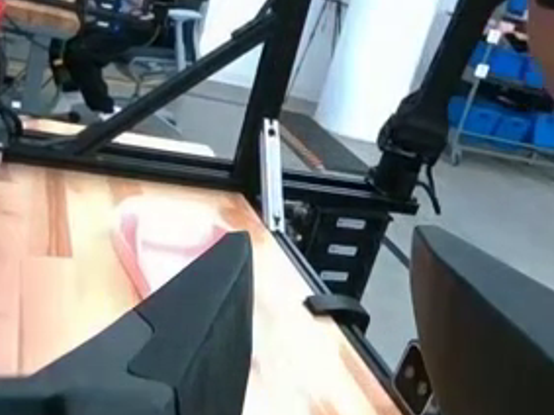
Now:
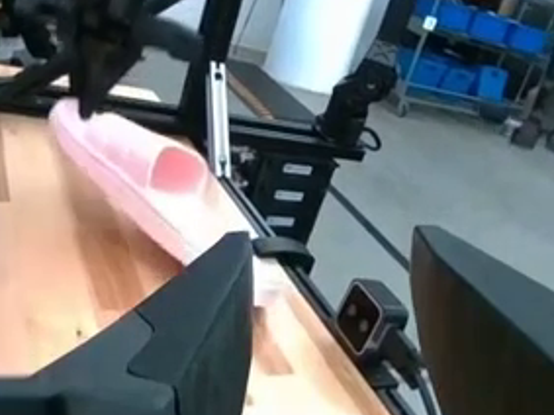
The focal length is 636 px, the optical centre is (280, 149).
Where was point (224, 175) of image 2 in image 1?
[277, 229]
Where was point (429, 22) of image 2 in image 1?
[481, 69]
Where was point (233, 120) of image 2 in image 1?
[287, 175]
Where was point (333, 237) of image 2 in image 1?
[387, 290]
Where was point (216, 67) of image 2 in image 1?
[269, 123]
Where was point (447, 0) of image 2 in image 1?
[499, 48]
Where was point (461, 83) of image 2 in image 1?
[515, 130]
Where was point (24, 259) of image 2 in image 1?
[86, 315]
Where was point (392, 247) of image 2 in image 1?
hidden
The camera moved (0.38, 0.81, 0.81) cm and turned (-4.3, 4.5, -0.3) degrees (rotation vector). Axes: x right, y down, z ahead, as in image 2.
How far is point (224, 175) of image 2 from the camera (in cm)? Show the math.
Match in image 1: (277, 229)
Lens distortion: small
Corrected for the turn = (277, 229) rotated by (4.3, -4.5, 0.3) degrees = (227, 181)
Shift in y = 181 − 175 = 6 px, too small to triangulate
Depth by eye ≈ 76.5 cm
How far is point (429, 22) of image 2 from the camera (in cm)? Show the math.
Match in image 1: (481, 69)
Lens distortion: small
Corrected for the turn = (481, 69) rotated by (4.3, -4.5, 0.3) degrees = (430, 23)
Shift in x = 430 − 429 = 1 px, too small to triangulate
Depth by eye ≈ 516.6 cm
